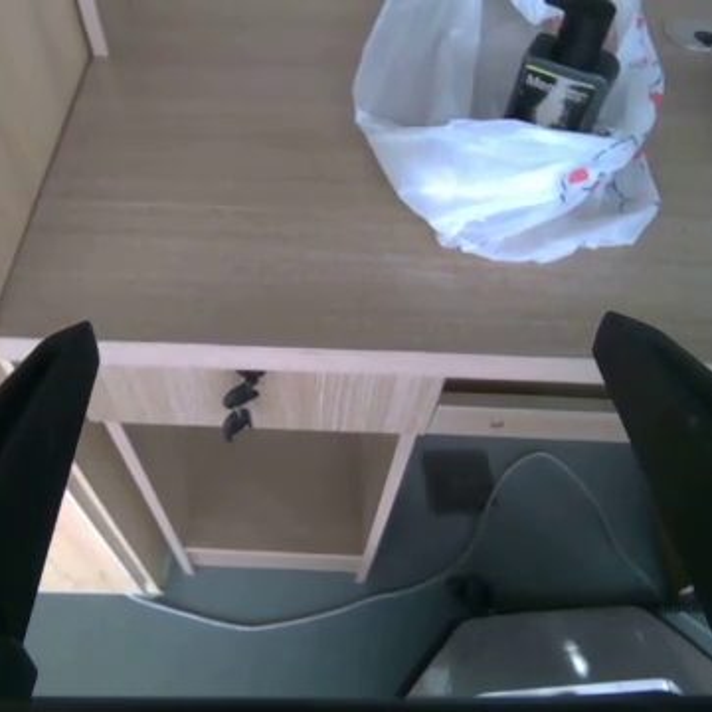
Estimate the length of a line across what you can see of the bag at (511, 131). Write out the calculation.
Actual size ≈ 20.7 cm
Opposite edges: (364, 131), (649, 131)
Apparent size = 649 − 364 = 285 px
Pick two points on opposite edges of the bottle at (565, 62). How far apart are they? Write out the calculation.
Actual size ≈ 6.2 cm
Opposite edges: (528, 48), (613, 80)
Apparent size = √((613 − 528)² + (80 − 48)²) = 91 px
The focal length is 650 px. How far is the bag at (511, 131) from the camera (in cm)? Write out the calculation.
Depth = focal length × actual size ÷ apparent size = 650 × 20.7 ÷ 285 = 47.2 cm
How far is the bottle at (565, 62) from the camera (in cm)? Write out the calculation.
Depth = focal length × actual size ÷ apparent size = 650 × 6.2 ÷ 91 = 44.3 cm
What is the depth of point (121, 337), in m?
0.440
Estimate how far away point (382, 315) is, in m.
0.455
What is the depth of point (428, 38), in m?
0.589
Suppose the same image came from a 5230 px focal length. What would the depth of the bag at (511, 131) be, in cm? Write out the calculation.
Depth = focal length × actual size ÷ apparent size = 5230 × 20.7 ÷ 285 = 379.9 cm
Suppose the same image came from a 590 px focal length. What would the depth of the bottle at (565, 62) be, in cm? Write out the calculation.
Depth = focal length × actual size ÷ apparent size = 590 × 6.2 ÷ 91 = 40.2 cm
